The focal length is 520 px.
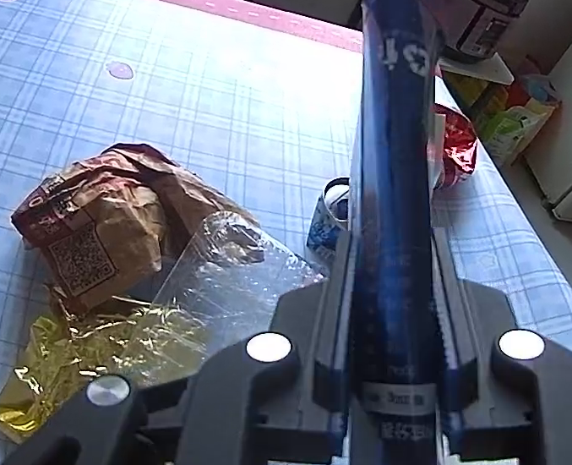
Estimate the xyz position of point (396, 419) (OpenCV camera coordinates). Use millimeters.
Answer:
(19, 36, 93)

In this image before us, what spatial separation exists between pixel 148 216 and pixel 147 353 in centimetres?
9.3

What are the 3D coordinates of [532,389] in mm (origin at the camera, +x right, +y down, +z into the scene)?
(35, 25, 70)

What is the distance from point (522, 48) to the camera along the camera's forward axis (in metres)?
1.76

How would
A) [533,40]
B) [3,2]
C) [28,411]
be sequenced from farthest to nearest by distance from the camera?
[533,40] → [3,2] → [28,411]

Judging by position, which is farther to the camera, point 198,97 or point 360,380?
point 198,97

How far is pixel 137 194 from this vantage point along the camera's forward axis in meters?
0.34

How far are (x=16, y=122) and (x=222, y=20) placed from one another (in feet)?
0.92

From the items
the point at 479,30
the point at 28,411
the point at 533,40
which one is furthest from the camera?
the point at 533,40

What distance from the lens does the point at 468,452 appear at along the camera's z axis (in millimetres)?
71

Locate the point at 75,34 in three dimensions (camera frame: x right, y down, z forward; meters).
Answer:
(-0.227, -0.190, 0.483)

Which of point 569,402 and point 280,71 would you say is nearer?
point 569,402

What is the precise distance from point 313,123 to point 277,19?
7.12 inches

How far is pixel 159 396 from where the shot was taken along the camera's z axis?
3.30 inches

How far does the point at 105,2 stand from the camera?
526 millimetres

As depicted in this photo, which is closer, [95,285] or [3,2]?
[95,285]

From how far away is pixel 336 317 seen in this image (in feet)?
0.30

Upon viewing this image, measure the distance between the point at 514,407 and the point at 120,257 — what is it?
0.28 metres

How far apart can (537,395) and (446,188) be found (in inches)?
18.79

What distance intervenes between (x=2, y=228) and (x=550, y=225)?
5.814 feet

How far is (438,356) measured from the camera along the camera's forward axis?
3.58 inches

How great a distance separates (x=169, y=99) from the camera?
0.48m

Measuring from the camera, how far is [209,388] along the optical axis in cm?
7.6
